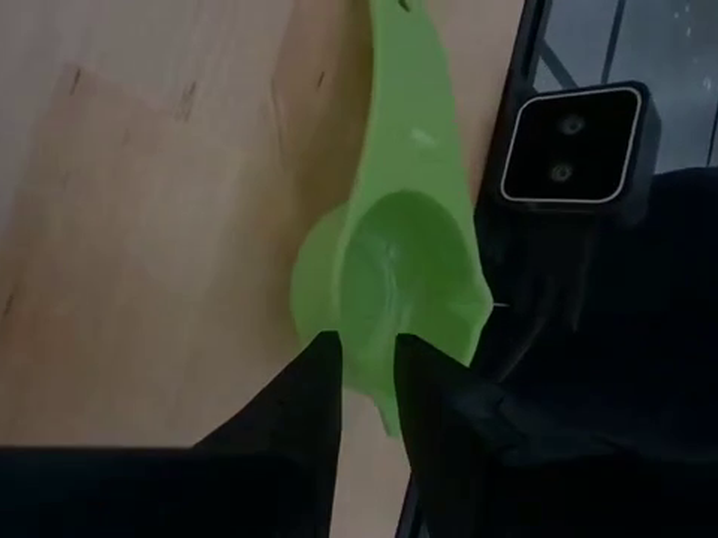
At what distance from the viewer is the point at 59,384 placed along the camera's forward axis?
0.101 m

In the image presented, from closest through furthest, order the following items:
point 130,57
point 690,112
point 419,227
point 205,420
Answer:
point 130,57
point 205,420
point 419,227
point 690,112

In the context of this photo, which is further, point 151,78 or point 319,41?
point 319,41

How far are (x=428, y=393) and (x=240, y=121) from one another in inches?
3.36

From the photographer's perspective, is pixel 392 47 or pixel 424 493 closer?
pixel 424 493

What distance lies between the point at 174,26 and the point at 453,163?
8.5cm

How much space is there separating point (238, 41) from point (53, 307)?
0.258 ft

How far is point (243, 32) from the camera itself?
0.405 ft

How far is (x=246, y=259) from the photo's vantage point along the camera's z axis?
0.130 meters

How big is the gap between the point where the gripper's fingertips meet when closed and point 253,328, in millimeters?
40

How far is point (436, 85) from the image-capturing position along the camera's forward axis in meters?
0.151

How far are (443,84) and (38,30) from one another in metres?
0.110

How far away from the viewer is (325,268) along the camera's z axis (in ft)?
0.387

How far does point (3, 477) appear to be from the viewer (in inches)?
1.27

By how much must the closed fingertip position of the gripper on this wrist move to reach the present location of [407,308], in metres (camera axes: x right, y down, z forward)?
(0.011, -0.008, 0.041)

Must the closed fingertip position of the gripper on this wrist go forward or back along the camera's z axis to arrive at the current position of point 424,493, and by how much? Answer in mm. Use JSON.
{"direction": "back", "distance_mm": 25}

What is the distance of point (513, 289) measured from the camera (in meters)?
0.187

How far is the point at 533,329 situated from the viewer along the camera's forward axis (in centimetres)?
18.2

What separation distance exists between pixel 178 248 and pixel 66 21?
2.09 inches

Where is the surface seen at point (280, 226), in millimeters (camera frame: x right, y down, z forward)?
(-22, -12, 136)

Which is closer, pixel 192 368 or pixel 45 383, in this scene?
pixel 45 383

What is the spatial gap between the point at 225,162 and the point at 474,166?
0.353 ft

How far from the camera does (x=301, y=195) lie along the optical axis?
0.140 metres

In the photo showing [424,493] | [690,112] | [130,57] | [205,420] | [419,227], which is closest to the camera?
[424,493]

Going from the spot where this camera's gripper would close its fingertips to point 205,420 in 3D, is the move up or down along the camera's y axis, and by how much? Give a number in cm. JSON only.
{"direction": "down", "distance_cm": 2.0}

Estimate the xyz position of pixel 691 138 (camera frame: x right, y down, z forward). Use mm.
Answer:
(1695, -668, 2566)

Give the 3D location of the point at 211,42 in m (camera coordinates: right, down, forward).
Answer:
(-0.037, -0.056, 0.118)
